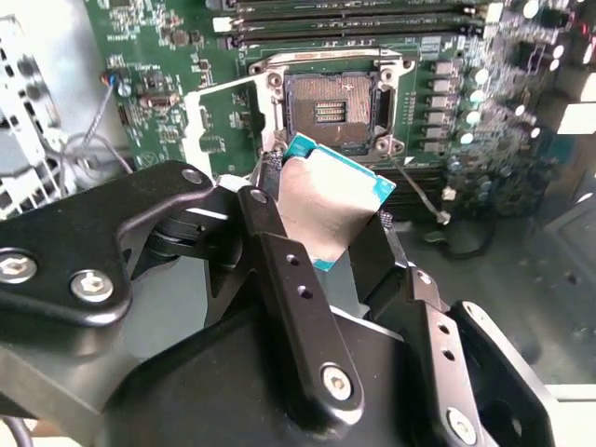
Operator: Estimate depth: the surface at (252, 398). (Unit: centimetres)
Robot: 6.0 cm
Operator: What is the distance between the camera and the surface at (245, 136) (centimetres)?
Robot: 25.7 cm
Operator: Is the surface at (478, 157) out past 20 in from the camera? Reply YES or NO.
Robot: NO
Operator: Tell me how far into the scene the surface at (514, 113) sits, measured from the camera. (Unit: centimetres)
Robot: 24.2 cm
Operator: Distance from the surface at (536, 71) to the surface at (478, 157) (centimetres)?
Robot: 6.5 cm
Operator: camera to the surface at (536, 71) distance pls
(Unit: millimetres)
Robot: 217 mm
